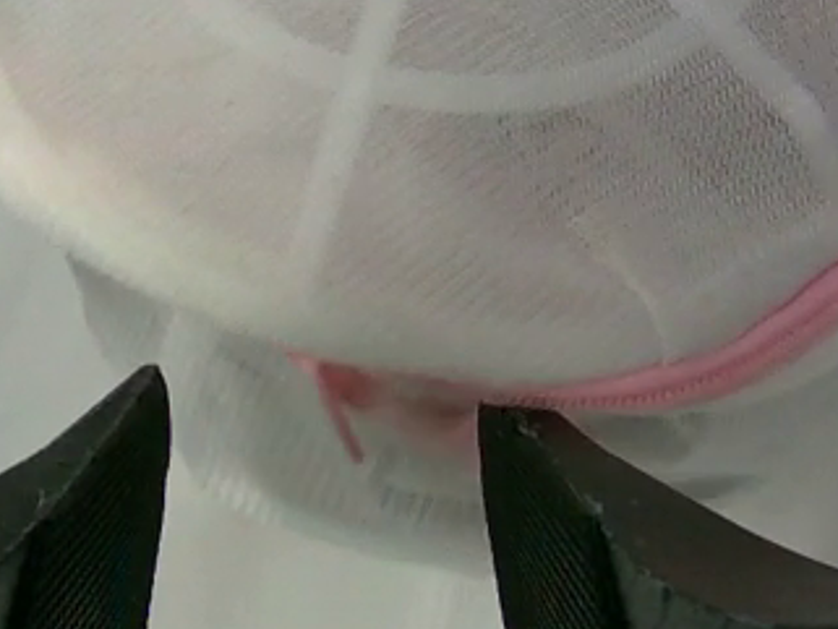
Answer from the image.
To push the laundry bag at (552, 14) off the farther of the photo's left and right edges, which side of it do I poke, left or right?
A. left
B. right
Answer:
B.
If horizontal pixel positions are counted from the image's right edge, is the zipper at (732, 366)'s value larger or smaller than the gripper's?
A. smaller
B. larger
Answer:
A.
